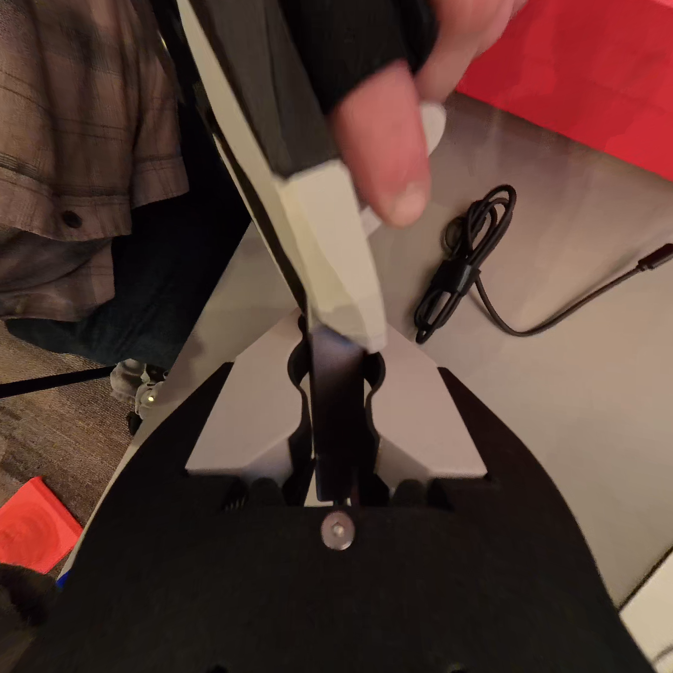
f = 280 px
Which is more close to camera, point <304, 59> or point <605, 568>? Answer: point <304, 59>
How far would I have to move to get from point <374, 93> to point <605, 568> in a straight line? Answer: 15.0 inches
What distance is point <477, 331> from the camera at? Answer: 9.5 inches
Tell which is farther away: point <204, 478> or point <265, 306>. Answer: point <265, 306>
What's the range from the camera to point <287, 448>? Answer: 2.7 inches
